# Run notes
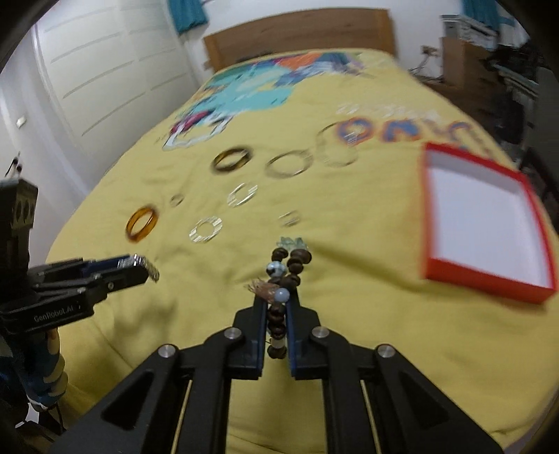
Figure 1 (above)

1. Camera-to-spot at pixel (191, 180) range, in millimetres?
about 363mm
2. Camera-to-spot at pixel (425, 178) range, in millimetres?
about 207mm
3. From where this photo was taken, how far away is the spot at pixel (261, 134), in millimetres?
about 412mm
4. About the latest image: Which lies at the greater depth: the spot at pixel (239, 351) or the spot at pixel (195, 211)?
the spot at pixel (195, 211)
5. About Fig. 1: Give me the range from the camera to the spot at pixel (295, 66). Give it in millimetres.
about 1008mm
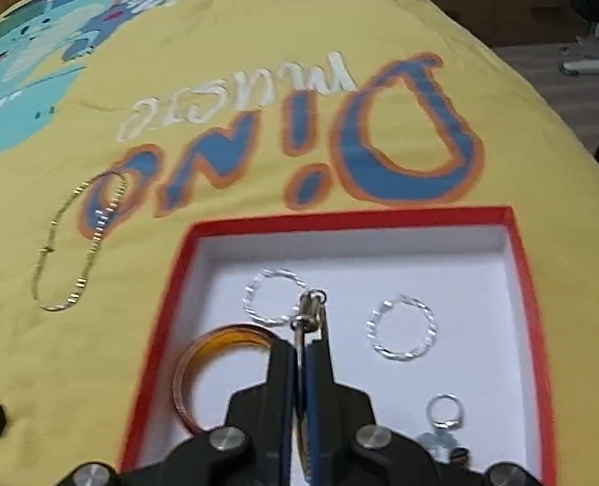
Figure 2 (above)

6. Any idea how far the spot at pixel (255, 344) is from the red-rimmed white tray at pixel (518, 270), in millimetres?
about 159mm
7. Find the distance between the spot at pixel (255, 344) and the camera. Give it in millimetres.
about 257mm
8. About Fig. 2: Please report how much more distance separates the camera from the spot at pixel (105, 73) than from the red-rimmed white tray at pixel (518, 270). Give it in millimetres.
about 409mm
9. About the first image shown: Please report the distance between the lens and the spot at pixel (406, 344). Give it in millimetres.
about 133mm
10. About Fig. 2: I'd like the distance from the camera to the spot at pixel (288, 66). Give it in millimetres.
about 498mm
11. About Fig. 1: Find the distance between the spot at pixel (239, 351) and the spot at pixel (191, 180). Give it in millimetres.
about 355mm
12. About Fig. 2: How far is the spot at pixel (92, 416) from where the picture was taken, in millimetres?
about 238mm
